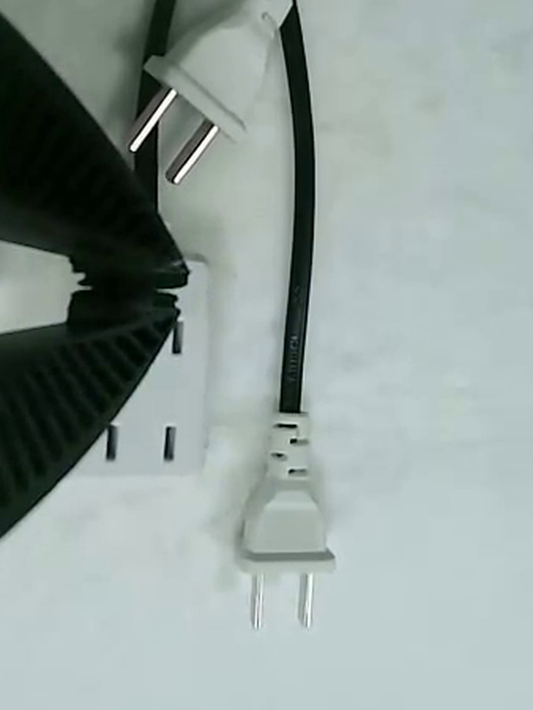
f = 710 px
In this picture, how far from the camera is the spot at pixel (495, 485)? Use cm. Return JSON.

{"value_cm": 20.7}

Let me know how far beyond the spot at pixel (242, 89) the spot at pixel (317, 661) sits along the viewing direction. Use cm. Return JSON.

{"value_cm": 5.4}

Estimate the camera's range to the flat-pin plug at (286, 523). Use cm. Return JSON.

{"value_cm": 17.8}

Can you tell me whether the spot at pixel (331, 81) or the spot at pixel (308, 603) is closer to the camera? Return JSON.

{"value": "spot at pixel (331, 81)"}

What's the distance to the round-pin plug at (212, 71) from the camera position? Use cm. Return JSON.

{"value_cm": 14.4}

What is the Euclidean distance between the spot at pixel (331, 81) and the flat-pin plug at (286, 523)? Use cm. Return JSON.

{"value_cm": 10.7}

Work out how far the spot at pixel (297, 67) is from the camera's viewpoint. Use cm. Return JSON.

{"value_cm": 16.1}

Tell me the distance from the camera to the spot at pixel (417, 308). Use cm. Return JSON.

{"value_cm": 18.8}

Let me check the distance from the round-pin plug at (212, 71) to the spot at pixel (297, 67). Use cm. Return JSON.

{"value_cm": 2.6}

